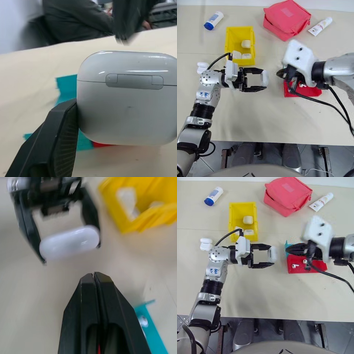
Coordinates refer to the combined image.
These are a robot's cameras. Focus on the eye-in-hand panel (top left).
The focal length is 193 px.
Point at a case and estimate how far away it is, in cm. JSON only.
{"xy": [131, 103], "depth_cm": 8.7}
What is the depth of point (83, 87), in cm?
9.0
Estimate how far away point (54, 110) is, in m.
0.084
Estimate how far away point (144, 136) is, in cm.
9.0
